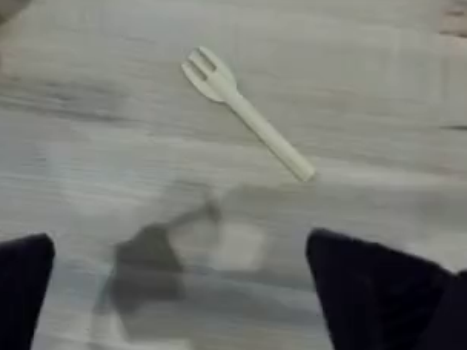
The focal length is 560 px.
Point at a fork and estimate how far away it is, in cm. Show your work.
Pixel: (208, 72)
Endpoints: (190, 55), (310, 176)
Size in the image = √((310 - 190)² + (176 - 55)²) = 170 px
Real size ≈ 11.1 cm
Distance = focal length · real size / size in the image = 560 · 11.1 / 170 = 36.6 cm
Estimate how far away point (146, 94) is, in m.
0.373
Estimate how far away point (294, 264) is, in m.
0.368
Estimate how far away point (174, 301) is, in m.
0.371
